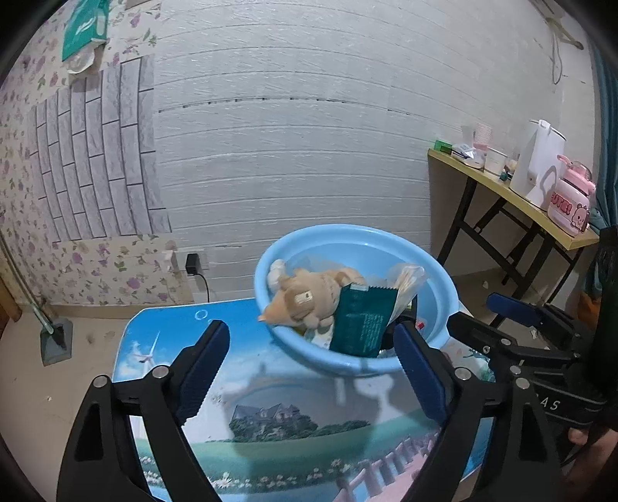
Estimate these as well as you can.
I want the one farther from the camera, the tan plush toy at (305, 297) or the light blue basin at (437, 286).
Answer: the light blue basin
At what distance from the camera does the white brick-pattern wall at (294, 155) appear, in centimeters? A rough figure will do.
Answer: 65 centimeters
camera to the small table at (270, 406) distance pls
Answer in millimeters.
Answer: 227 millimeters
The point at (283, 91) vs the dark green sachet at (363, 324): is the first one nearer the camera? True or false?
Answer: false
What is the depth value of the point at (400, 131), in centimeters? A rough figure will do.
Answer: 65 centimeters
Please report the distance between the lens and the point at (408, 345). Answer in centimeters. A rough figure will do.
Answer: 9 centimeters
